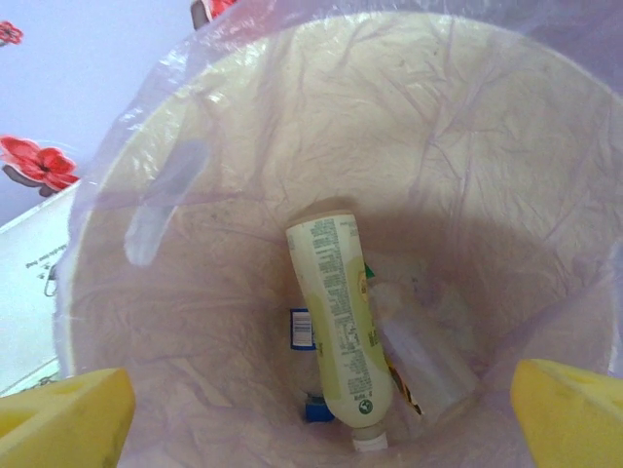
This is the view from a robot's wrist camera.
Input: Length of the pale-labelled bottle (longest side) in millimetres?
Output: 201 mm.
Input: The pale-labelled bottle at [341, 323] to the bin at [244, 146], how far in millimetres?
Output: 165 mm.
Input: How wide does the hand have to open to take the pale-labelled bottle in millimetres?
Output: 54 mm.
Input: At what distance from the camera does the pale-labelled bottle appear in millimetres?
Output: 324 mm.
Input: depth of the bin
In millimetres, please.
Output: 270 mm.
